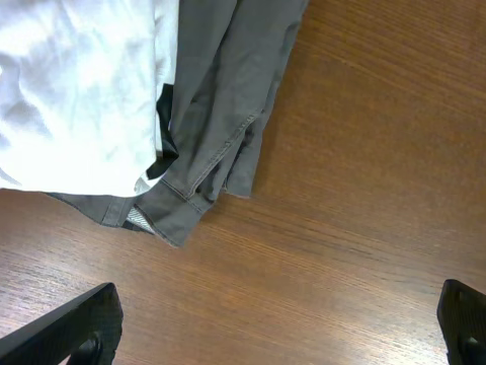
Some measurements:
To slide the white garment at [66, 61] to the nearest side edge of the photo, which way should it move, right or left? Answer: left
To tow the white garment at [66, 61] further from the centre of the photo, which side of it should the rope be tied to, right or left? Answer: left
